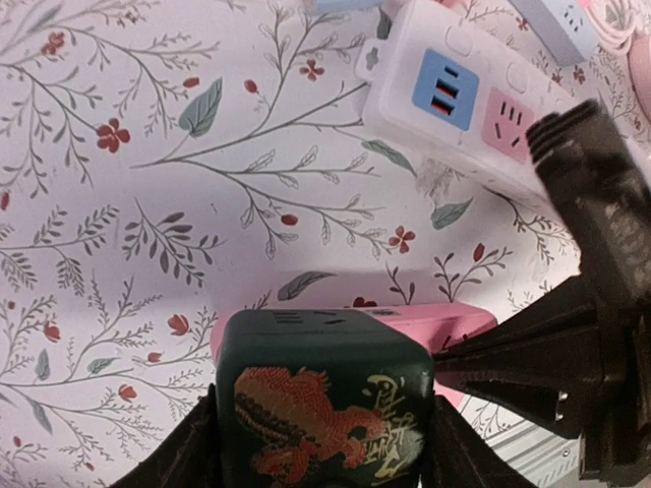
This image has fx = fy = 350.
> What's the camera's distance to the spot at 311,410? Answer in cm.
7.2 cm
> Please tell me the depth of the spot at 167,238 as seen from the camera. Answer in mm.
162 mm
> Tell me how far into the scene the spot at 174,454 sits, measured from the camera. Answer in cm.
6.1 cm
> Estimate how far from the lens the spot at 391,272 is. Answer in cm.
18.8 cm
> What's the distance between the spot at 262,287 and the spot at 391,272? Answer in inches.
2.7 in
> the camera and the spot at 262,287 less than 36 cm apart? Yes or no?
Yes
